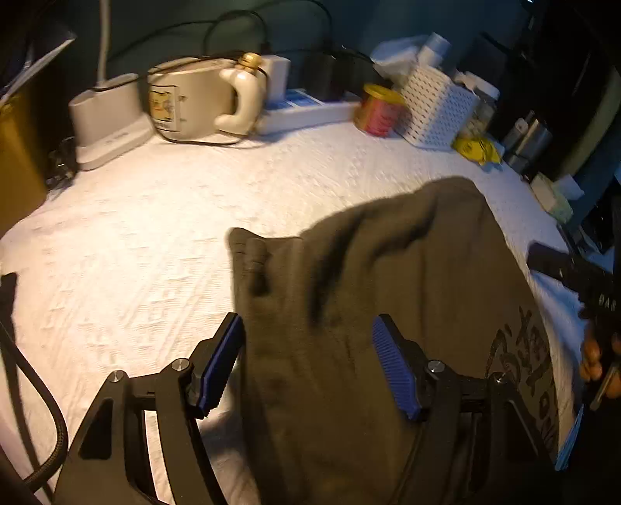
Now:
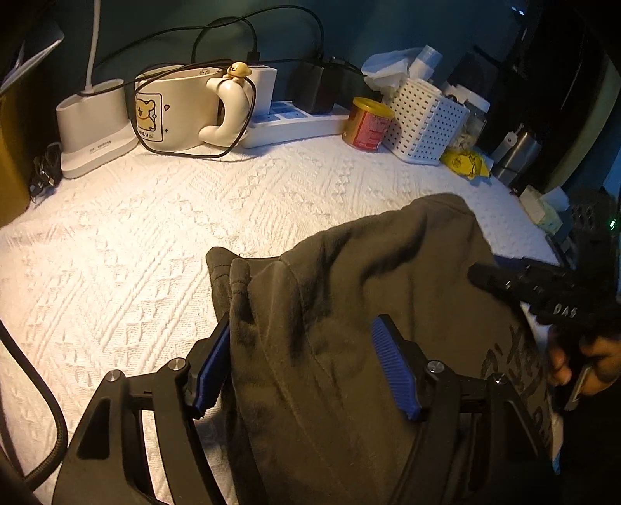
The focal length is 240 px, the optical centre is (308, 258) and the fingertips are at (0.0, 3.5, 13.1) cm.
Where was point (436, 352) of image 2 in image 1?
[445, 333]
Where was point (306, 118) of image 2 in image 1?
[319, 106]
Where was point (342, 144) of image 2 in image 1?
[354, 130]
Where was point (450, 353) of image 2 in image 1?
[460, 335]
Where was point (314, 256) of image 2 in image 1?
[330, 235]
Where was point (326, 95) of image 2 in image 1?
[337, 83]
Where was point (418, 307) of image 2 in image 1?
[429, 284]
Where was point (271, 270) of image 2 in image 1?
[289, 248]
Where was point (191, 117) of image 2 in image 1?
[206, 107]
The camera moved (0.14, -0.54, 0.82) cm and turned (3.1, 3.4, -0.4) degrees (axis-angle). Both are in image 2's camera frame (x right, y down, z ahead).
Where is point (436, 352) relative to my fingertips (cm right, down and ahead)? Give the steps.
In image 1: (445, 333)
Lens distortion: too large to triangulate
Depth by eye ≈ 12.3 cm
Right of the camera ≈ 7.9 cm
Down from the camera ≈ 5.7 cm
From the fingertips = (right, down, depth) - fingertips = (7.9, 5.7, 12.3) - (0.0, 3.5, 13.1) = (7.9, 2.2, -0.8) cm
Would closing now pinch that exact spot? no
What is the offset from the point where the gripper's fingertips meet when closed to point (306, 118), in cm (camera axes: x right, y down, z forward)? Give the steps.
In image 1: (319, 106)
Lens distortion: too large to triangulate
Depth by eye ≈ 24.4 cm
Right of the camera ≈ -0.2 cm
Down from the camera ≈ -16.2 cm
From the fingertips = (right, down, depth) - fingertips = (-0.2, -16.2, 24.4) - (0.0, 3.5, 13.1) = (-0.2, -19.7, 11.3) cm
Would closing now pinch that exact spot? no
